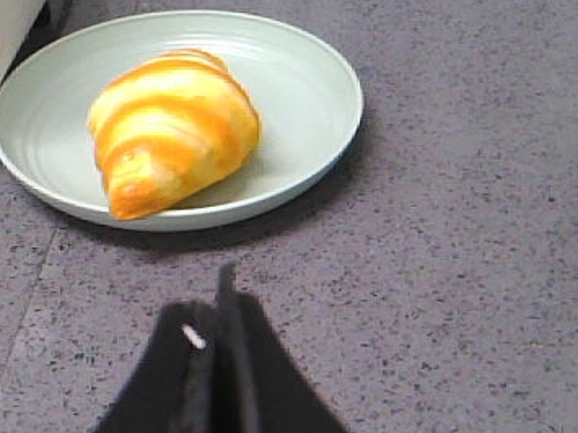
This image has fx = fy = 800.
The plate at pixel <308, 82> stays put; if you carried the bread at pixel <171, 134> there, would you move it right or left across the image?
right
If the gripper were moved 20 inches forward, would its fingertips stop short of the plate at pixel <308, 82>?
no
